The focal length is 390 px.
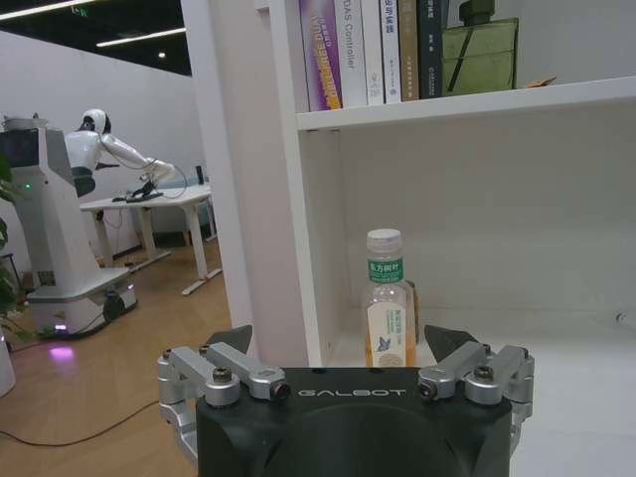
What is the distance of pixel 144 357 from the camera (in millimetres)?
2122

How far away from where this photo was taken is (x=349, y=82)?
0.469 m

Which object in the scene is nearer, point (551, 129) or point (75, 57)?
point (551, 129)

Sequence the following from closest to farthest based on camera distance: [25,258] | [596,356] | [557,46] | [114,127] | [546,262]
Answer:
[596,356] < [557,46] < [546,262] < [25,258] < [114,127]

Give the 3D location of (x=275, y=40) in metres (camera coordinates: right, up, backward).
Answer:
(-0.048, 0.221, -0.421)

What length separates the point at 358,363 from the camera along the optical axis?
0.559 meters

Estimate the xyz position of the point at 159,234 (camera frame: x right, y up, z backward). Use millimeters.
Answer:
(-1845, 117, -4490)

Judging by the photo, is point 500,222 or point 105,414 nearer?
point 500,222

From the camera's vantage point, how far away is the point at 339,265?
2.139 feet

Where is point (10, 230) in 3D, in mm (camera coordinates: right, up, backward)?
(-2436, 112, -3051)

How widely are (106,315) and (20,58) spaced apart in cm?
237.5

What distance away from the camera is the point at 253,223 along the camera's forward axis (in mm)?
761

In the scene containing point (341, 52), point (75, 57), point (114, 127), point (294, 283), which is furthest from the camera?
point (114, 127)

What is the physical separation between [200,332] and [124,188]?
246.6cm

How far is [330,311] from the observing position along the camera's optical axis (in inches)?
22.77

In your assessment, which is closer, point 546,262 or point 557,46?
point 557,46

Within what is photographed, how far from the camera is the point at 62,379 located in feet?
6.521

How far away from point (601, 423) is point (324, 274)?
1.162 ft

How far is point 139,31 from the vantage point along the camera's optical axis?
554.3 centimetres

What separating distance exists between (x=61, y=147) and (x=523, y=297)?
2581 millimetres

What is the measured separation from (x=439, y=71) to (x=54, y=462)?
180.0 cm

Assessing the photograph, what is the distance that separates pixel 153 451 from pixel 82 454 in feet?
0.910

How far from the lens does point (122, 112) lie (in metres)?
4.218
